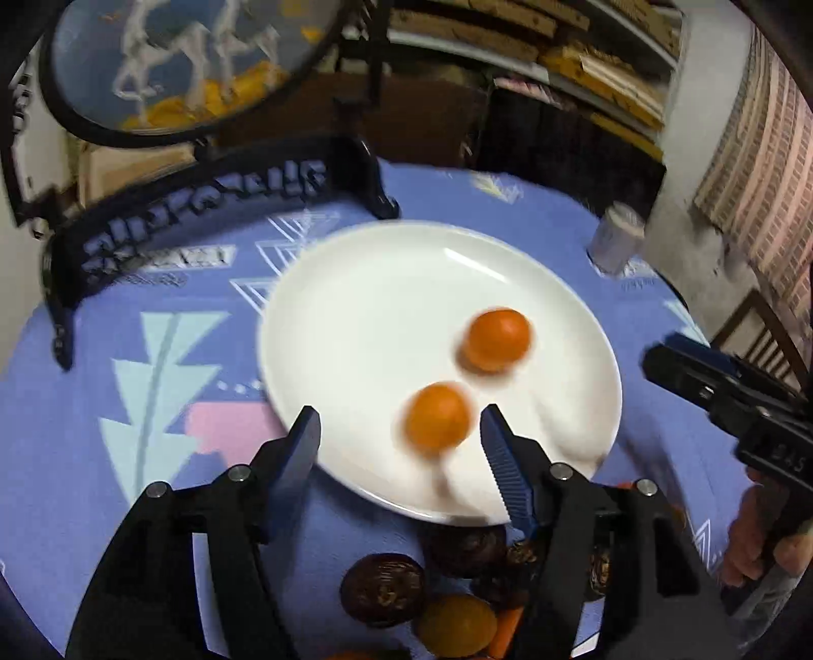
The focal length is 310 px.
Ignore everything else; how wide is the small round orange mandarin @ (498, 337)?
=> Approx. 0.040 m.
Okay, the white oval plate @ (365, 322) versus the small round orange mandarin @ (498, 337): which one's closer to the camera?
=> The small round orange mandarin.
